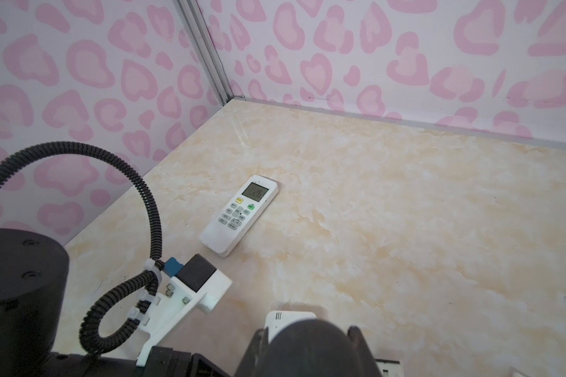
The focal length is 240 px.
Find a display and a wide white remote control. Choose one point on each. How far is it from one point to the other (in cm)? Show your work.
Display: at (255, 191), depth ≈ 37.1 cm
Wide white remote control: at (229, 225), depth ≈ 33.9 cm
Difference in the image plane ≈ 5.6 cm
Depth difference = 37.1 − 33.9 = 3.2 cm
Straight-line distance = √(difference in the image plane² + depth difference²) = √(5.6² + 3.2²) = 6.4 cm
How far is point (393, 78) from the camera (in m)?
0.416
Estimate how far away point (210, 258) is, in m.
0.332
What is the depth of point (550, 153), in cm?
32.7
